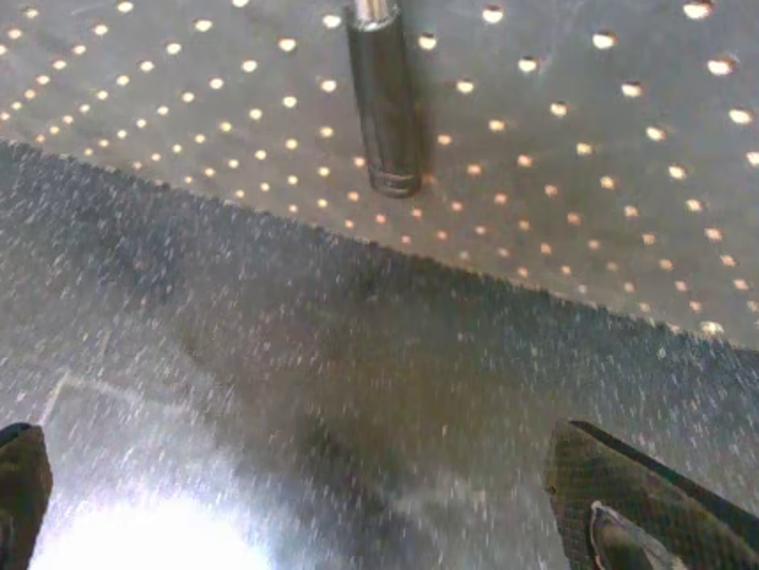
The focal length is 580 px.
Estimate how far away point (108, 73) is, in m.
0.211
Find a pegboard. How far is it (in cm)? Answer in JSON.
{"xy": [655, 163], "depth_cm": 16.3}
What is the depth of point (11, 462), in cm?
8.5
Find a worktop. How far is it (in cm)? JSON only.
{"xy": [89, 287], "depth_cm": 26.9}
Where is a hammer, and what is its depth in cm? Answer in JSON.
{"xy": [379, 64], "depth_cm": 15.3}
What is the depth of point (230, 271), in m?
0.267
